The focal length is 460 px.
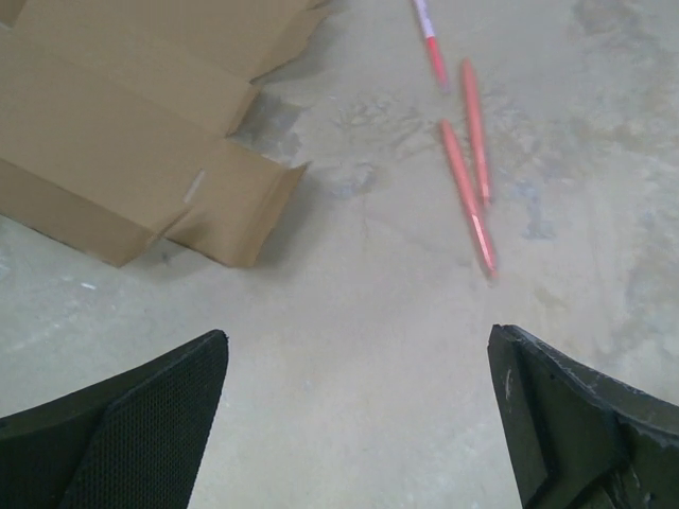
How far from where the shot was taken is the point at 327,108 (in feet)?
1.269

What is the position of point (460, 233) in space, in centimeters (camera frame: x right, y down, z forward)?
(10.2, -1.7, 37.4)

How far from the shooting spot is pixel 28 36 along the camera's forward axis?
0.374m

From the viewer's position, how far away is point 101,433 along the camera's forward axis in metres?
0.082

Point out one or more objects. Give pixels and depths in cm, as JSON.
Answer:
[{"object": "paper box", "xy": [91, 138], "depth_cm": 36.1}]

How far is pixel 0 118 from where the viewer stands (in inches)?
14.07

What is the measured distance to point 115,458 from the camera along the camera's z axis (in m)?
0.086

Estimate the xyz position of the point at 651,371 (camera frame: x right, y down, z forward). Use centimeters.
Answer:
(27.0, 10.2, 36.4)

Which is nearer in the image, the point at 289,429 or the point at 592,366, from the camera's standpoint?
the point at 289,429

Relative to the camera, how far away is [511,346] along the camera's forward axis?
4.72 inches

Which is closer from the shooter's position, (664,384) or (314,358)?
(314,358)

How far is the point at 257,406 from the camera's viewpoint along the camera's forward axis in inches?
12.92

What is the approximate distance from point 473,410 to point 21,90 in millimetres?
417

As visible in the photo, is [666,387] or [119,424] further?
[666,387]

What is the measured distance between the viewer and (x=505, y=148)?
1.302 ft

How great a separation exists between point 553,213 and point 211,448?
13.04 inches

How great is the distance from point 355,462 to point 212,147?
261mm

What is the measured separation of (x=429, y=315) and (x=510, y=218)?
0.373 feet
